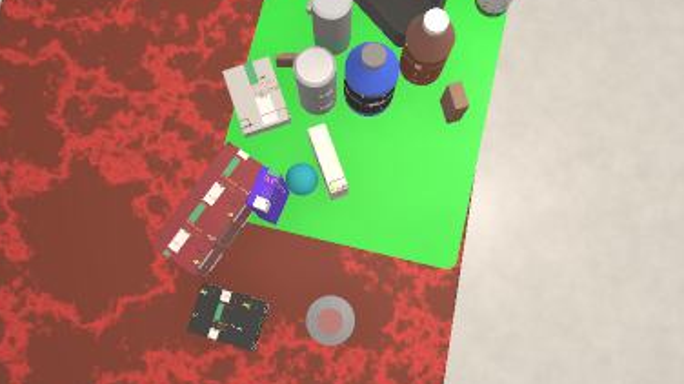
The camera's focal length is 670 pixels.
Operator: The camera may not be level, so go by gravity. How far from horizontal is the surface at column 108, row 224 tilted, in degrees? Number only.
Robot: 0
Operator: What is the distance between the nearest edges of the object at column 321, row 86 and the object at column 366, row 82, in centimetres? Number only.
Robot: 1
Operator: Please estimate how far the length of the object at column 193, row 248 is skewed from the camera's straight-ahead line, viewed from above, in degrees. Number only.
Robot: 33
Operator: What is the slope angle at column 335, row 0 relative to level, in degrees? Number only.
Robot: 1
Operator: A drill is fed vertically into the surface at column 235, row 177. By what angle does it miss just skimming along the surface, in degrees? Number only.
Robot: 90
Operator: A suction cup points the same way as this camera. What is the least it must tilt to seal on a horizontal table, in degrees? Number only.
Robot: 9
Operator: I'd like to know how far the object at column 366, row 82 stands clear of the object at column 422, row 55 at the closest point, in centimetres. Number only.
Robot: 2
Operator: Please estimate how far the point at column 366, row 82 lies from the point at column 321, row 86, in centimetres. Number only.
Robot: 6
